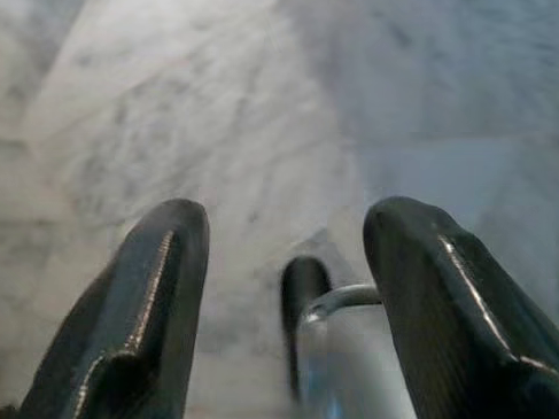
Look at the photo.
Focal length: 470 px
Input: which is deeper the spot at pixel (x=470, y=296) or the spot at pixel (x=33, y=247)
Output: spot at pixel (x=33, y=247)
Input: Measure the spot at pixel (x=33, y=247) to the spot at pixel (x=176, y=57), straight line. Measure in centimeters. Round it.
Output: 34
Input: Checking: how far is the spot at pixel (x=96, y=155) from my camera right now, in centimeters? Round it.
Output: 64
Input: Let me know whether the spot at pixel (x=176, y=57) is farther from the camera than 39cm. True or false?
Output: true
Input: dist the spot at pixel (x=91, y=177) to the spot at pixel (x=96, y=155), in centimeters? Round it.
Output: 3
